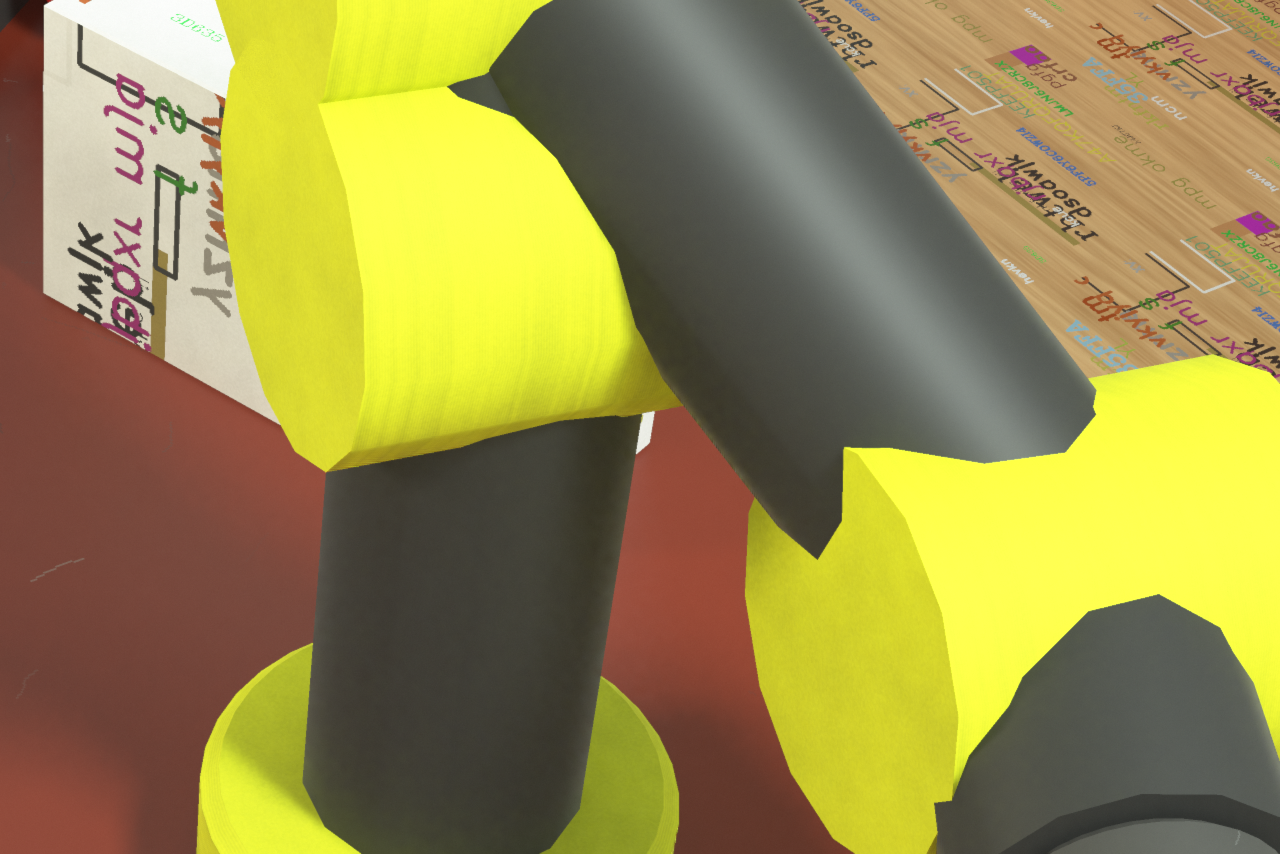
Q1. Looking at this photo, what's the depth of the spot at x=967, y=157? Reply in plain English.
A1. The camera is 7.7 feet from the spot at x=967, y=157.

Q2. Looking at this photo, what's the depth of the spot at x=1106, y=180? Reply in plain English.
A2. The camera is 7.7 feet from the spot at x=1106, y=180.

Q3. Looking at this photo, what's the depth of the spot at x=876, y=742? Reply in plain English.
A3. The camera is 1.8 feet from the spot at x=876, y=742.

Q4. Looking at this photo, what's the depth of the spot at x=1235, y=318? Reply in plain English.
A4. The camera is 7.3 feet from the spot at x=1235, y=318.

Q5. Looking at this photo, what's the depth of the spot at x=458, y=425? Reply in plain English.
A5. The camera is 1.8 feet from the spot at x=458, y=425.

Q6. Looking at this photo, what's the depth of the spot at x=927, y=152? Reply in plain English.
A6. The camera is 7.7 feet from the spot at x=927, y=152.

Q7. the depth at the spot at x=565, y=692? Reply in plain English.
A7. Maybe 2.1 feet.

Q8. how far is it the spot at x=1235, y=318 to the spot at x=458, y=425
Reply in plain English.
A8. Roughly 5.7 feet.

